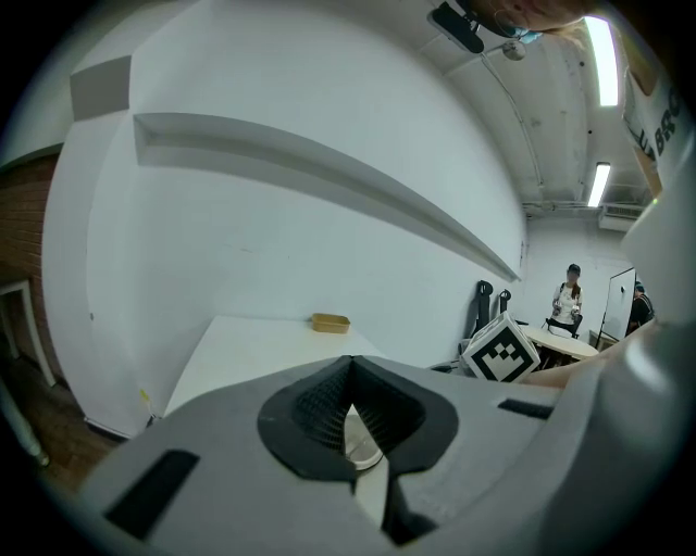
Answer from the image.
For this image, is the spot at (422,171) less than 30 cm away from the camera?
No.
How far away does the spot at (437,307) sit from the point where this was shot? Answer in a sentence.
The distance between the lens and the spot at (437,307) is 129.9 cm.
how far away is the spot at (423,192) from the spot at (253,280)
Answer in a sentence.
From the spot at (253,280) to the spot at (423,192) it is 98.7 cm.
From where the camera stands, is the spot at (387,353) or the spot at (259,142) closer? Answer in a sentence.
Between the spot at (259,142) and the spot at (387,353), the nearer to the camera turns out to be the spot at (259,142).
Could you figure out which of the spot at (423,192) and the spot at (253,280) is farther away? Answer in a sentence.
Seen from the camera, of the spot at (423,192) and the spot at (253,280) the further one is the spot at (423,192).
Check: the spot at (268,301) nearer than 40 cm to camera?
No.
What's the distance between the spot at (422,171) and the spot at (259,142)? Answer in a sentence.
The straight-line distance between the spot at (422,171) and the spot at (259,142) is 85.9 cm.
